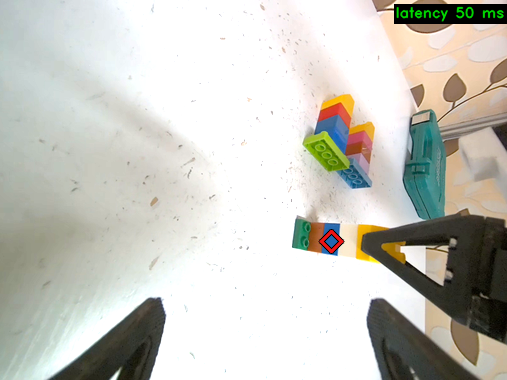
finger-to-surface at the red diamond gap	148 mm
